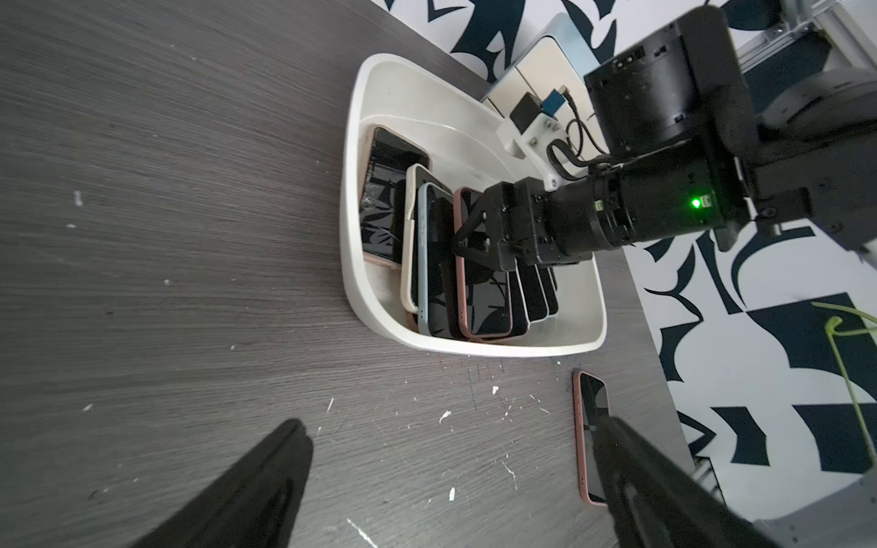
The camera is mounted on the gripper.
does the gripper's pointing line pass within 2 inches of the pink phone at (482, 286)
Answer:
nope
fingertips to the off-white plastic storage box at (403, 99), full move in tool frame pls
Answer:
left by 1.9 inches, up by 3.4 inches, forward by 13.0 inches
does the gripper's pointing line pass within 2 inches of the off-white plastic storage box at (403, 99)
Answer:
nope
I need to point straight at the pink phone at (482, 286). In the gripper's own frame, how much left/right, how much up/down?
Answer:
right by 1.5 inches, down by 3.1 inches
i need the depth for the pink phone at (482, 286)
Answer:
12.8 inches
